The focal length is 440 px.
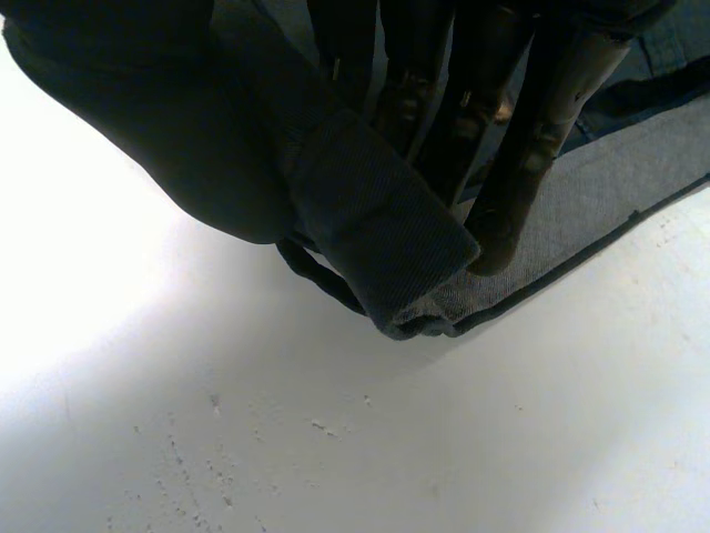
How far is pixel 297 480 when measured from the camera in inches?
4.74

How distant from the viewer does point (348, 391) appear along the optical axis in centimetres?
13.2

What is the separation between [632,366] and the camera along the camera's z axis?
161mm

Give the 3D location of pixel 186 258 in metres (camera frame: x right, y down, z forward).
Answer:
(-0.052, -0.001, 0.138)

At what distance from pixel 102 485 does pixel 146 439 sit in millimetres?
14

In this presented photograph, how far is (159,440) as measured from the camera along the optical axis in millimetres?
118

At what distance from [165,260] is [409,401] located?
0.288 feet

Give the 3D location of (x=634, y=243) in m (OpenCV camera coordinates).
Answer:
(0.122, -0.008, 0.187)

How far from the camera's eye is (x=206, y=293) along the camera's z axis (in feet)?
0.442

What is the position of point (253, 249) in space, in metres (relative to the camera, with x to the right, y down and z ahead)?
(-0.032, -0.004, 0.143)

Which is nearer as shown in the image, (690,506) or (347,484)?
(347,484)

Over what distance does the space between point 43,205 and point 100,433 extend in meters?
0.073

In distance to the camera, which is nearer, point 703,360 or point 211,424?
point 211,424

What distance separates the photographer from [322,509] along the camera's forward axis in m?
0.119

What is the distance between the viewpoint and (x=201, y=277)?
0.136m

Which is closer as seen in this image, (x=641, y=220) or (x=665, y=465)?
(x=665, y=465)

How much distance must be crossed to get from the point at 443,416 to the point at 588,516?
0.055 meters

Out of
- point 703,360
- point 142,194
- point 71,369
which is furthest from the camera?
point 703,360

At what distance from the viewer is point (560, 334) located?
15.9cm

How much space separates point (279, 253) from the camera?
5.66 inches

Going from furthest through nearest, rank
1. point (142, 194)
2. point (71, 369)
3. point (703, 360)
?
point (703, 360) > point (142, 194) > point (71, 369)

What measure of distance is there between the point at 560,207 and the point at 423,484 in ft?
0.400

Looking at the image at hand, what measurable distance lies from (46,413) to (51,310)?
29mm
